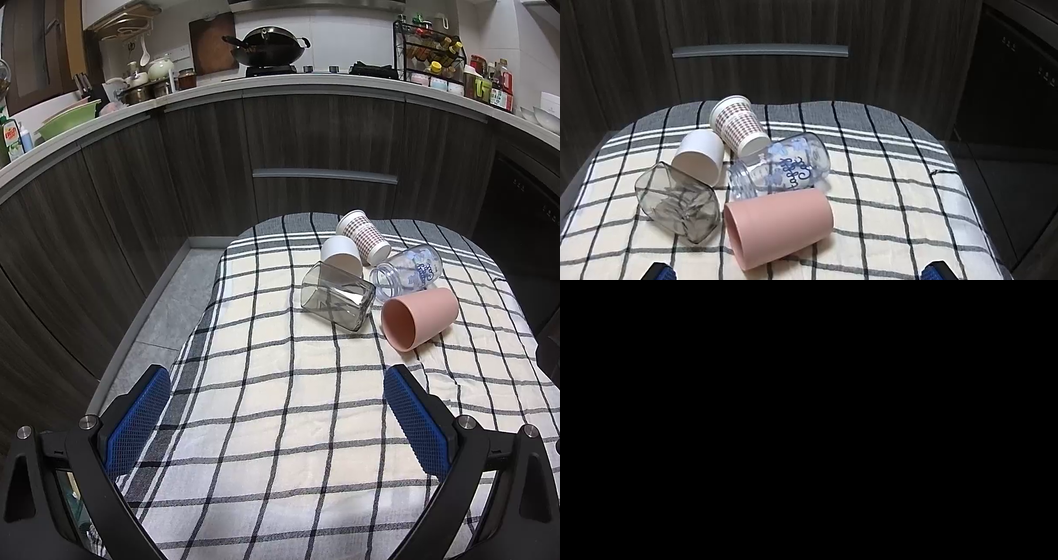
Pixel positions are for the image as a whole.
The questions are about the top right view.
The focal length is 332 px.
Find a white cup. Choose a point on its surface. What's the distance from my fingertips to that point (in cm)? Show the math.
Where the fingertips would meet: at (799, 266), depth ≈ 12.9 cm
White cup: at (701, 158), depth ≈ 42.1 cm
Ahead = object depth - fingertip depth = 42.1 - 12.9 = 29.2 cm
Right of the fingertips ≈ -12.5 cm
Down from the fingertips ≈ -5.9 cm
Straight-line distance = √(ahead² + right² + down²) = √(29.2² + (-12.5)² + (-5.9)²) = 32.3 cm
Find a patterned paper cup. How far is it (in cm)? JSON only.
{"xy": [739, 125], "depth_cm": 47.5}
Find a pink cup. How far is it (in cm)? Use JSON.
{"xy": [777, 222], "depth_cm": 33.4}
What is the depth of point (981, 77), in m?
0.875
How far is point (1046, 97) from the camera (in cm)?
54.6
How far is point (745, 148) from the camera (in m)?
0.463
